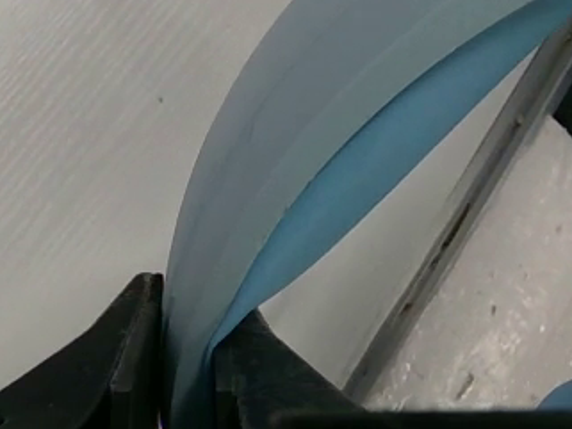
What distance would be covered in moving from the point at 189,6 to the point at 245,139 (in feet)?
0.85

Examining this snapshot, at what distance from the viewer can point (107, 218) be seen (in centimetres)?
32.0

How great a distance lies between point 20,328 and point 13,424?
24.9cm

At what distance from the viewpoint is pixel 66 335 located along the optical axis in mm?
309

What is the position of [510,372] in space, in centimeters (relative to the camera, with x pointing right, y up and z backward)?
(13.3, -9.5, -43.2)

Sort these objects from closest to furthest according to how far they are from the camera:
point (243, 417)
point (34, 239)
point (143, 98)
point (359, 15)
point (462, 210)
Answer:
1. point (243, 417)
2. point (359, 15)
3. point (34, 239)
4. point (143, 98)
5. point (462, 210)

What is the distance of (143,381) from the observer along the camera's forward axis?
10.2 cm

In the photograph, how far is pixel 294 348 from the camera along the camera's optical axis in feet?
1.20

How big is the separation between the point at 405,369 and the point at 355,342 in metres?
0.04

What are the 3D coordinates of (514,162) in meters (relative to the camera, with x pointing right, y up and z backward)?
(0.137, 0.031, -0.437)

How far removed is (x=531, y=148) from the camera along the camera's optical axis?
44.3cm

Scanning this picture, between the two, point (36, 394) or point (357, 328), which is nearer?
point (36, 394)

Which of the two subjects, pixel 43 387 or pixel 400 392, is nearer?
pixel 43 387

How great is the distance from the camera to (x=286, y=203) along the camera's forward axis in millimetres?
96

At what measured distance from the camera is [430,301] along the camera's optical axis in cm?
40.5

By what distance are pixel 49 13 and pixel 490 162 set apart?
0.27m

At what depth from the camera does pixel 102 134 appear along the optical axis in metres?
0.32
